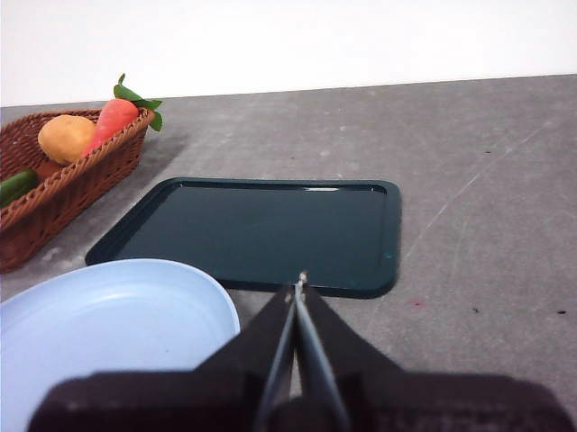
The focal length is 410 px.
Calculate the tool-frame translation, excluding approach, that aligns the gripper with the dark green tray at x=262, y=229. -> Left by 3.1 cm / down by 7.8 cm
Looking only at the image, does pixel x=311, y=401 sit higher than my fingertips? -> No
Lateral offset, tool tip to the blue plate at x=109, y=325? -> Left by 13.8 cm
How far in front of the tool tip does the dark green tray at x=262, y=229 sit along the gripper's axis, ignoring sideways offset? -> 24.4 cm
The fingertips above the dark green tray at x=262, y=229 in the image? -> No
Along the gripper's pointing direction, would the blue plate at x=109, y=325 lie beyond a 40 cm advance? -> No
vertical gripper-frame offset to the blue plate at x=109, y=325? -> Down by 11.3 cm
